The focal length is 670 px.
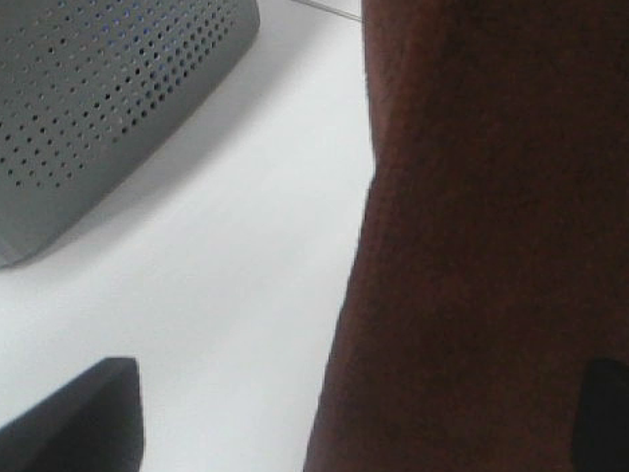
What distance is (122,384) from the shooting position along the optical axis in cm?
11.2

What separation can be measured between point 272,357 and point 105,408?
0.195 meters

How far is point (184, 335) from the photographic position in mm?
312

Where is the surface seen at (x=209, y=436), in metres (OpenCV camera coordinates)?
(-0.043, 0.083, 0.284)

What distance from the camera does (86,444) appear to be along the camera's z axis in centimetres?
10.0

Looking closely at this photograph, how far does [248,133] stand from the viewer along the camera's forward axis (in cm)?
36.4

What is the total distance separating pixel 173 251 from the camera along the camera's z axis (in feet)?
1.106

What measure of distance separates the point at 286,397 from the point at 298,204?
0.097 meters

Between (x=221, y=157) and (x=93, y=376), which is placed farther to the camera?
(x=221, y=157)

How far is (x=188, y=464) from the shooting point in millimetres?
280

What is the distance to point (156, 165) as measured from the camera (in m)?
0.369

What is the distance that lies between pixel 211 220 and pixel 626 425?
26.4 centimetres

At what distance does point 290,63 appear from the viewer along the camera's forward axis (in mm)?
384

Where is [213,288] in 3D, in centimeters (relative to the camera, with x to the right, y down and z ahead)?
(-4.7, 2.5, 32.1)

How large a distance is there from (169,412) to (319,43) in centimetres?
21.8

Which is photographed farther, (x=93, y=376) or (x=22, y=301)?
(x=22, y=301)

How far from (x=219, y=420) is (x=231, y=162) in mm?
135

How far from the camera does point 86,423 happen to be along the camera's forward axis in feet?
0.326

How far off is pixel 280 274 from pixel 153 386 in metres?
0.075

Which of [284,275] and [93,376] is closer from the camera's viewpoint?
[93,376]

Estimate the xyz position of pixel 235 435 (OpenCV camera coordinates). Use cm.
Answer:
(-3.2, 8.2, 28.2)
